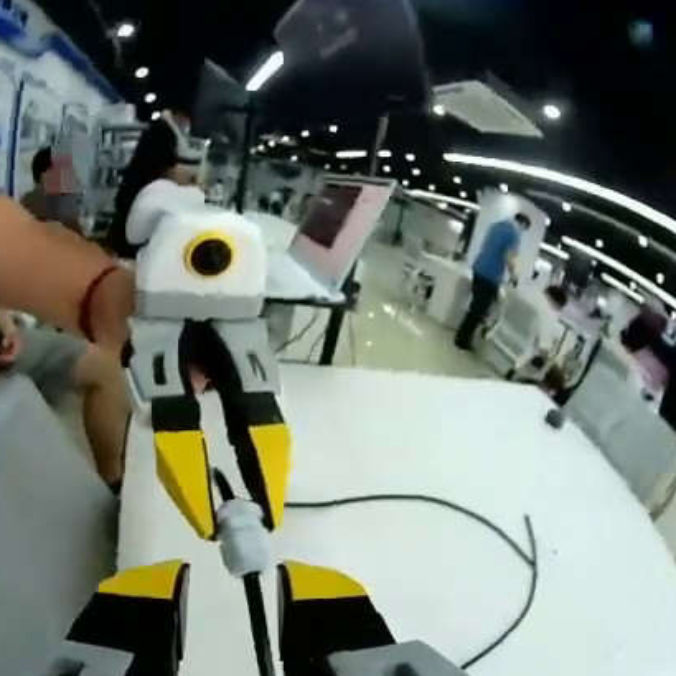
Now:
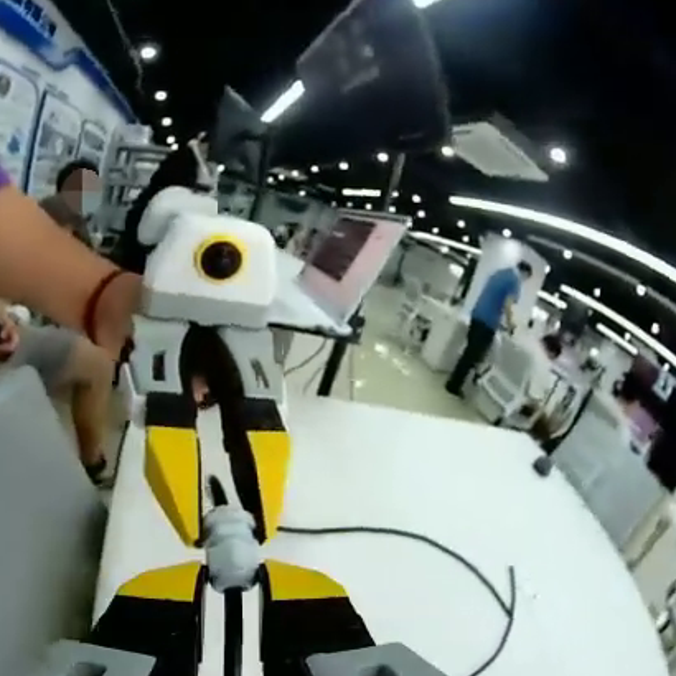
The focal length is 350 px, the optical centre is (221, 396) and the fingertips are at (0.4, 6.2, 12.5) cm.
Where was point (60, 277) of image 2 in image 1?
[51, 284]
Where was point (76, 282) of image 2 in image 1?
[68, 287]
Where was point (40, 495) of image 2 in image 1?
[51, 502]
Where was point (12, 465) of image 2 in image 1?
[21, 478]
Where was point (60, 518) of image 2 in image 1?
[74, 520]
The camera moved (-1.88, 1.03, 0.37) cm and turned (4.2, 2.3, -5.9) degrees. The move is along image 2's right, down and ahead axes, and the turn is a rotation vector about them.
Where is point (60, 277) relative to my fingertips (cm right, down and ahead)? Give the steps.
Match in image 1: (51, 284)
Lens distortion: too large to triangulate
Estimated depth ~ 27.0 cm
Right of the camera ~ -14.1 cm
Down from the camera ~ -10.4 cm
Offset = (right, down, depth) - fingertips = (-14.1, -10.4, 27.0) - (0.4, 6.2, 12.5) = (-14.5, -16.6, 14.5) cm
Is that point where the fingertips would close? no
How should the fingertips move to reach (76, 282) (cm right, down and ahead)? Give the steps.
Match in image 1: (68, 287)
Lens distortion: too large to triangulate
Estimated depth ~ 27.2 cm
Right of the camera ~ -12.5 cm
Down from the camera ~ -9.9 cm
Offset = (right, down, depth) - fingertips = (-12.5, -9.9, 27.2) - (0.4, 6.2, 12.5) = (-12.9, -16.1, 14.7) cm
Is that point where the fingertips would close? no
